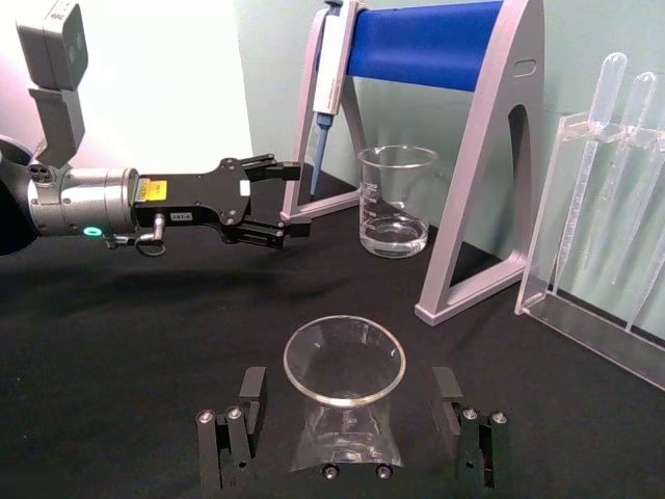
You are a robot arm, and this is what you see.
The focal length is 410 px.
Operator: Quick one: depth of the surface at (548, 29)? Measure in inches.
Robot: Looks like 14.5 inches.
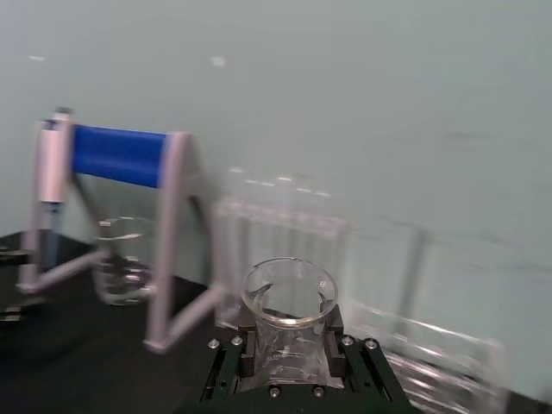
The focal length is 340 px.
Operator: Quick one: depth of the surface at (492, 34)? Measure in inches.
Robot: Looks like 12.0 inches.
